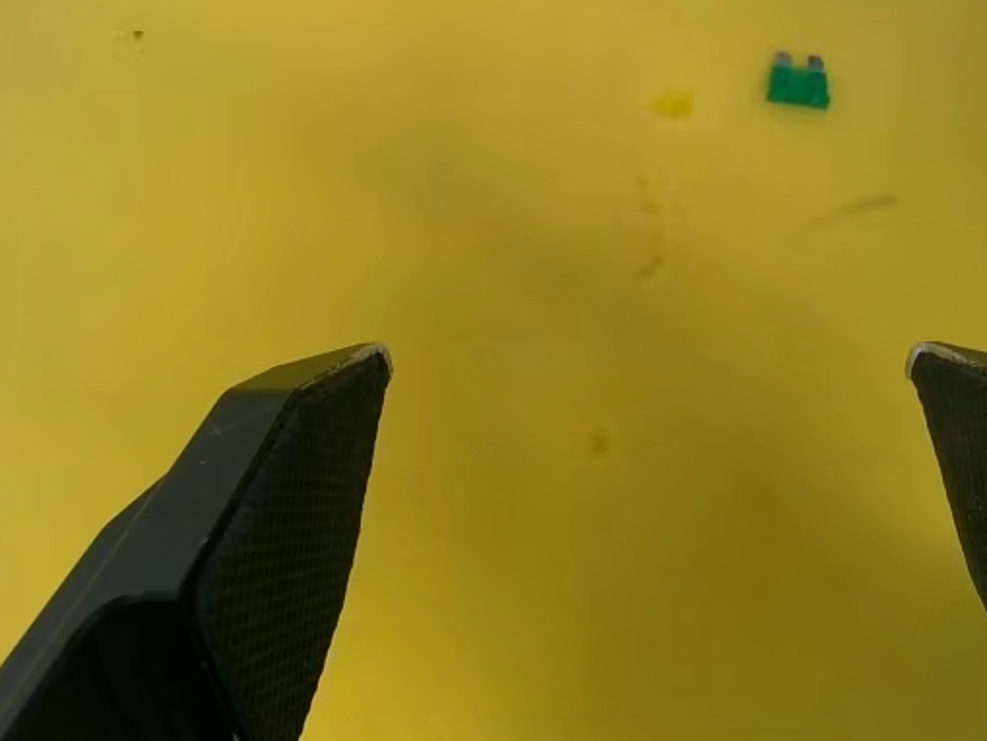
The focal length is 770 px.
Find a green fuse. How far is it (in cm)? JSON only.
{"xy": [792, 86], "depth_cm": 21.7}
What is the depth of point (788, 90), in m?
0.22
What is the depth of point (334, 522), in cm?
8.3
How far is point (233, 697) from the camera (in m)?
0.06
